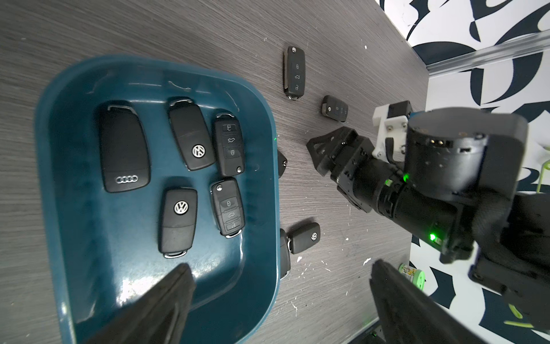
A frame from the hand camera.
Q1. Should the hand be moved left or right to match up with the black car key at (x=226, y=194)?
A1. Left

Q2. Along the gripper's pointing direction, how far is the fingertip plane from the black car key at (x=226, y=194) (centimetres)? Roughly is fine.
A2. 12 cm

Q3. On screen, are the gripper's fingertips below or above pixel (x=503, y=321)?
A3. Above

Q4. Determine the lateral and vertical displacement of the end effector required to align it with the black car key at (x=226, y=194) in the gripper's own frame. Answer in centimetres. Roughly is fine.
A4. Left: 6 cm; down: 4 cm

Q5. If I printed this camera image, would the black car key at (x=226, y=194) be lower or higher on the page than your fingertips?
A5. Higher

